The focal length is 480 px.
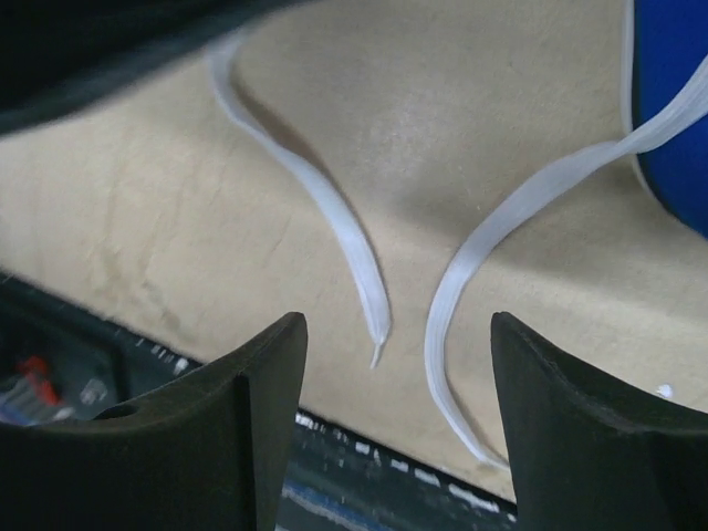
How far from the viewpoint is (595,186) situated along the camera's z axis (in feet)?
0.461

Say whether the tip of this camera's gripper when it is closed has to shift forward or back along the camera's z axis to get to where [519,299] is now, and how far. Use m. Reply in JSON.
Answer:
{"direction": "forward", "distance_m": 0.021}

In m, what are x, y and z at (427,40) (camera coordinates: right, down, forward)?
(0.022, -0.067, 0.142)

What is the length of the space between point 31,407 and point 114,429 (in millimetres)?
350

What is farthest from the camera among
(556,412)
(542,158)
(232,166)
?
(232,166)

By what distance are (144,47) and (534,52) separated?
106mm

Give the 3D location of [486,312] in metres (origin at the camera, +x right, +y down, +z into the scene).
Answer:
(0.050, 0.018, 0.179)

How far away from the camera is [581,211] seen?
14.6 cm

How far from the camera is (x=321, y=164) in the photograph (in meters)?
0.178

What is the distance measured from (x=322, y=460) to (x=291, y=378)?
0.153 metres

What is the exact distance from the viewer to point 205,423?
0.244 feet

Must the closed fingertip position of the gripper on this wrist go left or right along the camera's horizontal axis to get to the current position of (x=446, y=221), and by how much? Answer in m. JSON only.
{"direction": "right", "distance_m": 0.019}

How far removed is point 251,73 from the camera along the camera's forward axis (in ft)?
0.564

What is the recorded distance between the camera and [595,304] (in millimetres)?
159

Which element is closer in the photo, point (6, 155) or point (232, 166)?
point (232, 166)

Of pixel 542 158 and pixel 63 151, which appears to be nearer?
pixel 542 158

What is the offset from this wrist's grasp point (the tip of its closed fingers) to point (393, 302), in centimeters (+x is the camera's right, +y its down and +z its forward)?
(0.2, -0.3, 4.6)

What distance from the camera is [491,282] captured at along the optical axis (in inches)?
6.75

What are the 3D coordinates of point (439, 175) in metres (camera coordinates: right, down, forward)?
(0.029, -0.030, 0.160)

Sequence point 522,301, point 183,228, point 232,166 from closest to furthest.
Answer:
point 522,301
point 232,166
point 183,228

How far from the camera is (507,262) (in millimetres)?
165

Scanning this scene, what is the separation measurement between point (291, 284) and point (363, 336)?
3.9 cm

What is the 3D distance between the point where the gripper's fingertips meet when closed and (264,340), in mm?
45

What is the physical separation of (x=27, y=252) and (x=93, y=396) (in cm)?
9.5

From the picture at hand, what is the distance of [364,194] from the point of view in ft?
0.577

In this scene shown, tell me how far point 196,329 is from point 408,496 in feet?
0.460

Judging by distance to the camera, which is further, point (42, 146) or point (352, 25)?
point (42, 146)
